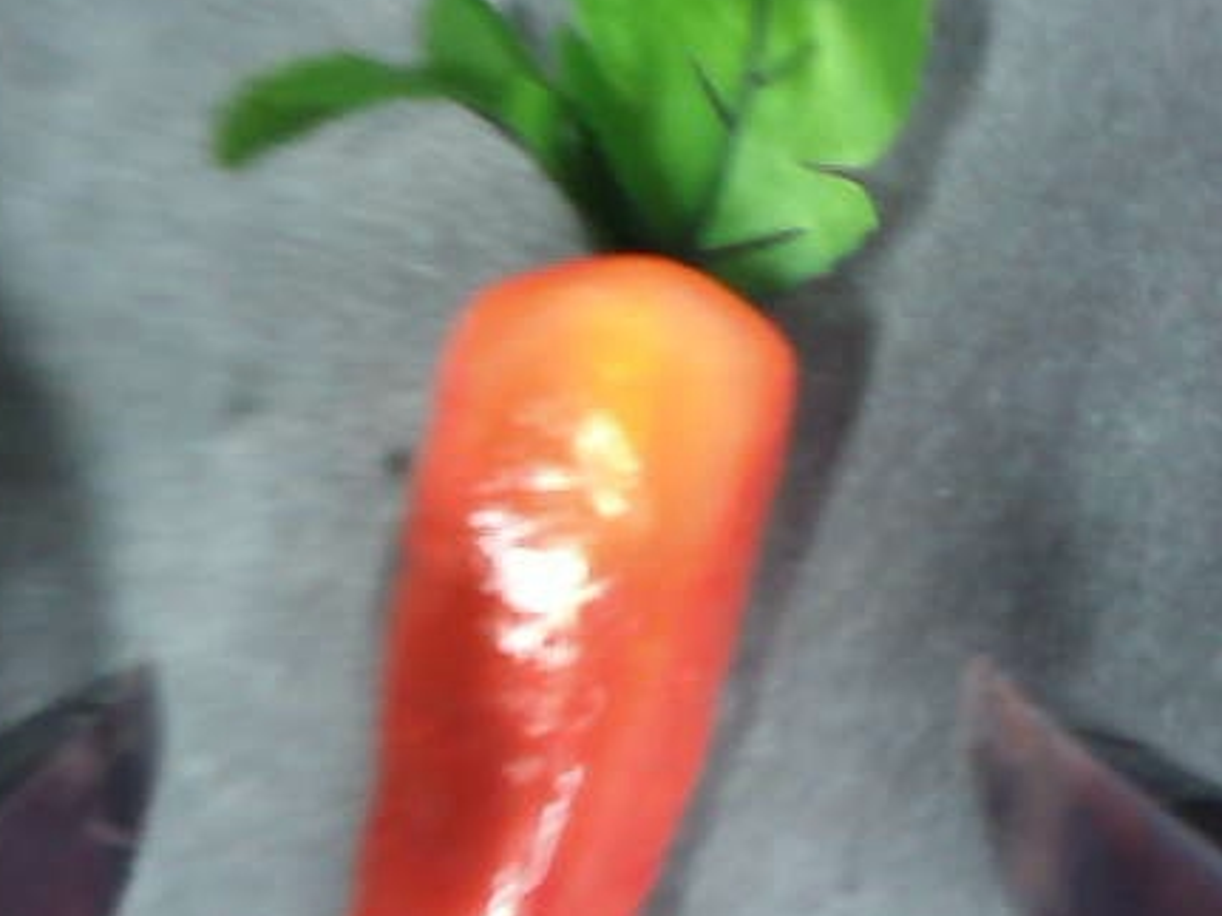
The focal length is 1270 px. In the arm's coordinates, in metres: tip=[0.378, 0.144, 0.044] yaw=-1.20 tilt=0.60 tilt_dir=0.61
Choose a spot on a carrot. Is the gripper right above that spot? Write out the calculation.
Carrot: at (562, 628)
Spot straight below the gripper: (568, 697)
Offset right in the image ≈ 0.000 m
Offset up in the image ≈ 0.006 m
Image right, in the arm's axes = (cos(yaw), sin(yaw)) = (cos(-1.20), sin(-1.20)) = (0.362, -0.932)
Image up, in the arm's axes = (-sin(yaw), cos(yaw)) = (0.932, 0.362)
Move = offset right · image right + offset up · image up = 0.000 · (0.362, -0.932) + 0.006 · (0.932, 0.362) = (0.006, 0.002) m
Target = tip + move = (0.378, 0.144) + (0.006, 0.002) = (0.384, 0.146) m
Length of the move = √(0.006² + 0.002²) = 0.006 m
Lined up (within 0.02 m)? 0.006 < 0.02, so yes
